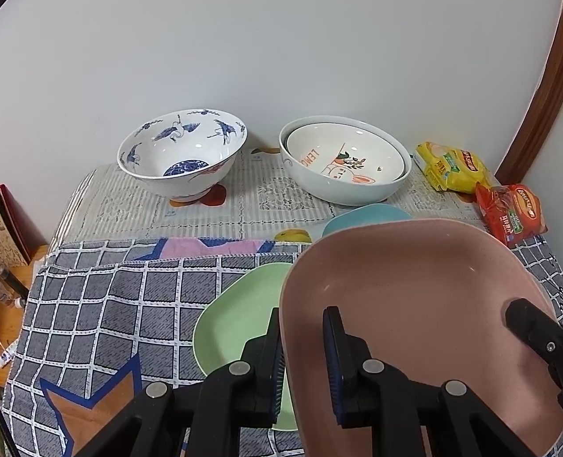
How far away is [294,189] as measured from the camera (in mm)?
404

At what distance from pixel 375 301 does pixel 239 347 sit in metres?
0.155

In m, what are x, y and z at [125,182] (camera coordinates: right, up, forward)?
(-0.262, 0.079, 0.396)

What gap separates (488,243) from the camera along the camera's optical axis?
0.128 m

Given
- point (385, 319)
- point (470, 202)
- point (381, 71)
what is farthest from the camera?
point (470, 202)

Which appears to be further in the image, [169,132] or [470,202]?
[470,202]

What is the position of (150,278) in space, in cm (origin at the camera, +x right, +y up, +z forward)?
(-14.4, -5.2, 27.1)

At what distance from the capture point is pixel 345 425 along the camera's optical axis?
0.061 m

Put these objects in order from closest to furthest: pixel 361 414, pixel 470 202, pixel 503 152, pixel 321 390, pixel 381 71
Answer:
1. pixel 361 414
2. pixel 321 390
3. pixel 381 71
4. pixel 470 202
5. pixel 503 152

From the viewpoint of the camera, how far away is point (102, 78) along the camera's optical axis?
0.326 m

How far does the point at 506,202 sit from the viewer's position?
34.0 centimetres

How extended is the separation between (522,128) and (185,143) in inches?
30.96

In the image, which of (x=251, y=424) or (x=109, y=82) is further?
(x=109, y=82)

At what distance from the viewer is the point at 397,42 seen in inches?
13.82

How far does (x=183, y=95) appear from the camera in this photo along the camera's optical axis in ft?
1.266

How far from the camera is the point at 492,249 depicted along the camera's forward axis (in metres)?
0.127

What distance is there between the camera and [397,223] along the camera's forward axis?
137 millimetres

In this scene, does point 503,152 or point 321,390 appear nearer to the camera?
point 321,390

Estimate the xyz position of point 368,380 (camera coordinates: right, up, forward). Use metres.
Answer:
(0.025, -0.045, 0.068)

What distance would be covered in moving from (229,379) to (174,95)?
438mm

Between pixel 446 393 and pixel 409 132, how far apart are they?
1.764 ft

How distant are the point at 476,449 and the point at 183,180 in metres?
0.320

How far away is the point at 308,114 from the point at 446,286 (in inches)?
15.30
